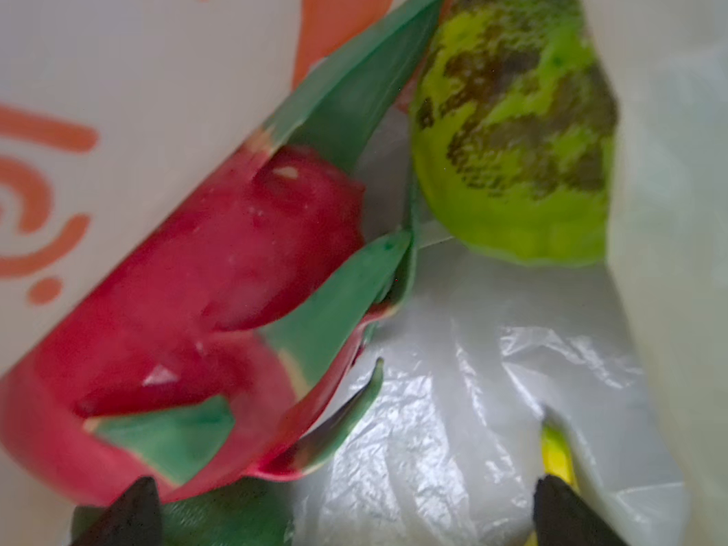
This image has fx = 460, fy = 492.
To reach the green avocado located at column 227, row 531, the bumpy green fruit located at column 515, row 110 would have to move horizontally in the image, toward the left.
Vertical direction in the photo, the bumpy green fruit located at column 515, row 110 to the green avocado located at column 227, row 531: down.
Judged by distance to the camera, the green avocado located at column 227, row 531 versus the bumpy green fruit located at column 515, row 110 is farther.
